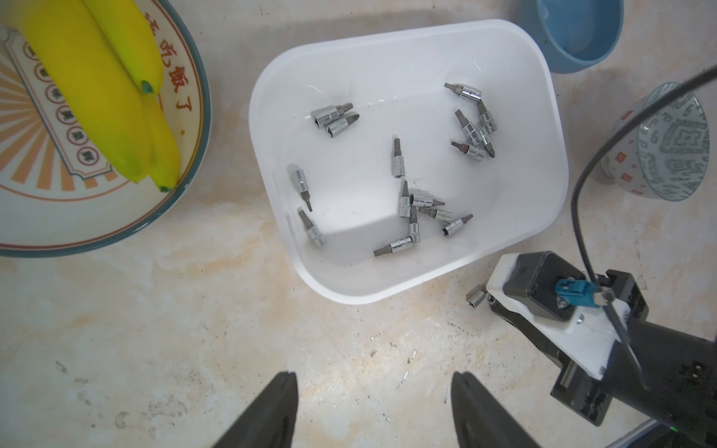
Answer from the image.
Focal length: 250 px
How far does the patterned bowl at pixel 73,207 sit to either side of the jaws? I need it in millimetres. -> 204 millimetres left
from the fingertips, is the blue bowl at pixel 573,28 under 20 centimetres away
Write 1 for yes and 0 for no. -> 0
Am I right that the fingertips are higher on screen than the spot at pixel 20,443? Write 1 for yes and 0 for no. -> 1
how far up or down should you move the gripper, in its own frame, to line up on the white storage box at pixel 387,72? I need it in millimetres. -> 105 millimetres up
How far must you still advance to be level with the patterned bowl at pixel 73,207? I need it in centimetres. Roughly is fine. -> 10 centimetres
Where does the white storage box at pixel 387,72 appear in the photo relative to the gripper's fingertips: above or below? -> above
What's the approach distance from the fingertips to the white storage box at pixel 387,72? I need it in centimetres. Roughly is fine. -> 17 centimetres
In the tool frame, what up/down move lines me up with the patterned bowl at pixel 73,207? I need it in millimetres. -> 24 millimetres up
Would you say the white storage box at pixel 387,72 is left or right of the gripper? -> right
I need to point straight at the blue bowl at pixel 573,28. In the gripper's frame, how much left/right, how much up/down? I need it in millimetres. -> 232 millimetres right, then 152 millimetres up
